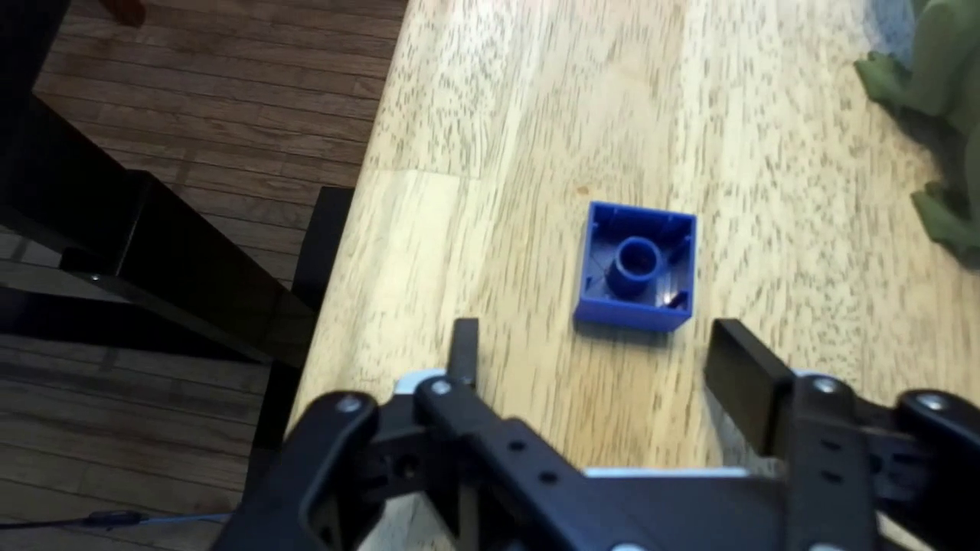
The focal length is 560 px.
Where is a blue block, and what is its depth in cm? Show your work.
Pixel: (638, 265)
Endpoints: (630, 327), (647, 209)
Size in pixels = sqrt((647 - 630)^2 + (327 - 209)^2) = 119 px
Physical size ≈ 3.5 cm
Distance from the camera = focal length * physical size / size in pixels = 560 * 3.5 / 119 = 16.5 cm
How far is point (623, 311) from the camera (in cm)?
16.0
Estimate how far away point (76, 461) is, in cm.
106.0
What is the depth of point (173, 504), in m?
1.033
